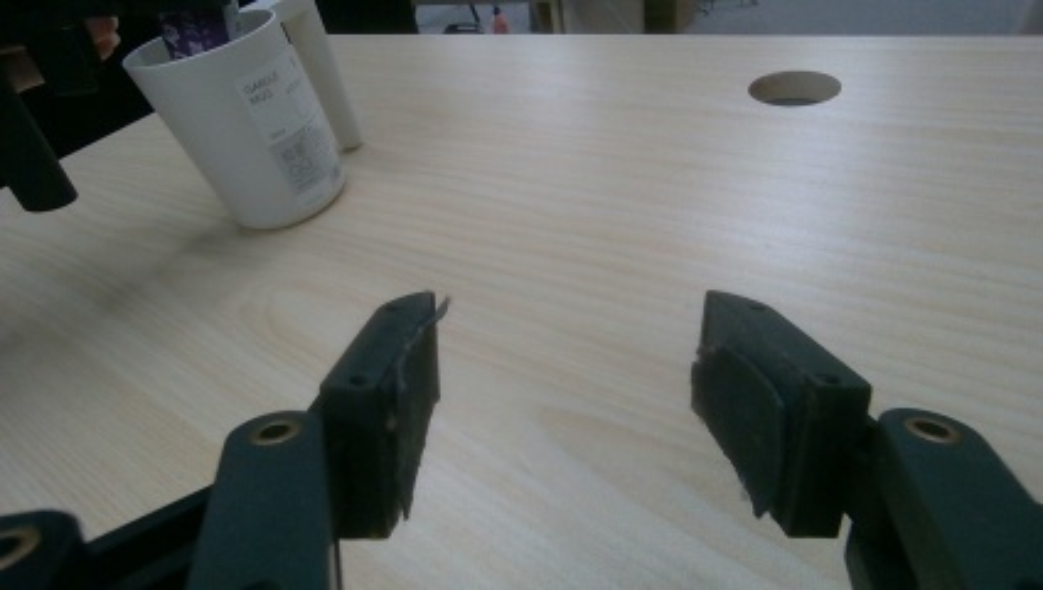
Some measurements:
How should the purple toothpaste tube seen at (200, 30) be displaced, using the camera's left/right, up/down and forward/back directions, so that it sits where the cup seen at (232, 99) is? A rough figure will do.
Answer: 0.02 m right, 0.03 m down and 0.00 m back.
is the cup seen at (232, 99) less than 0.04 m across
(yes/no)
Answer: No.
